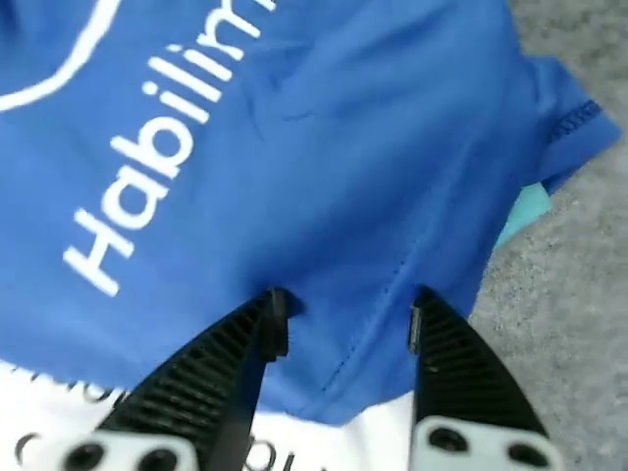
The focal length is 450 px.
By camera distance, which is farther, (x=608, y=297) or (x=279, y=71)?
(x=608, y=297)

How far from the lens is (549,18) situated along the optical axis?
0.520ft

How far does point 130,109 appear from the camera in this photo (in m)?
0.114

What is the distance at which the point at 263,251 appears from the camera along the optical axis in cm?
11.7

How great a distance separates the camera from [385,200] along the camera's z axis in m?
0.119

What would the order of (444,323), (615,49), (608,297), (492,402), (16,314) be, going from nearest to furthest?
(492,402)
(444,323)
(16,314)
(615,49)
(608,297)

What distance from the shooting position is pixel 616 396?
0.203 meters

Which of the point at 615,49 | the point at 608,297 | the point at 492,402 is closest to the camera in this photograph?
the point at 492,402

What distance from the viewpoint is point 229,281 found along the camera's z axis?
0.391 feet

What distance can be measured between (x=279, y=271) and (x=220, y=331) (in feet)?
0.073

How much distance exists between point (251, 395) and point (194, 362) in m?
0.017

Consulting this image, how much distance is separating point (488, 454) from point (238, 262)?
0.233 ft

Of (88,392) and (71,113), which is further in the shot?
(88,392)

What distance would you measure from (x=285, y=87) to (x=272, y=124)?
0.41 inches

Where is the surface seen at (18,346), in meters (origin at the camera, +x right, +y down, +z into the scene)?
(-0.095, 0.039, 0.150)

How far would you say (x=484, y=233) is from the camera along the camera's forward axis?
0.419 ft

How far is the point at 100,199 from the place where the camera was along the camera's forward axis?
11.6 centimetres

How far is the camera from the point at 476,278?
13.7 centimetres

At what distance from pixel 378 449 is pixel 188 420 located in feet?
0.378

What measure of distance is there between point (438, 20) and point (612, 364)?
0.562 ft

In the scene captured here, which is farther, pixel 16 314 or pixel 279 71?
pixel 16 314

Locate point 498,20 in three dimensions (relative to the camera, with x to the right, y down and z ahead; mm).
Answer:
(56, -59, 127)

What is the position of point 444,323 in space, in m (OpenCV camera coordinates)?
(0.035, 0.023, 0.111)
